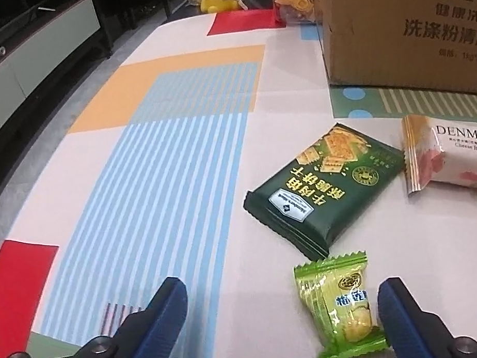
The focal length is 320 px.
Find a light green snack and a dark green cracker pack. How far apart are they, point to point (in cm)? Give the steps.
Light green snack: at (339, 312), depth ≈ 11.1 cm
Dark green cracker pack: at (324, 186), depth ≈ 15.5 cm
Difference in the image plane ≈ 4.8 cm
Depth difference = 15.5 - 11.1 = 4.4 cm
Distance = √(difference in the image plane² + depth difference²) = √(4.8² + 4.4²) = 6.5 cm
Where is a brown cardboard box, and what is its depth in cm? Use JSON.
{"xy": [450, 2], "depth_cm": 16.4}
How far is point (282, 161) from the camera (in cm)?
18.5
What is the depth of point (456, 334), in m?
0.112
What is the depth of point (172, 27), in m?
0.382
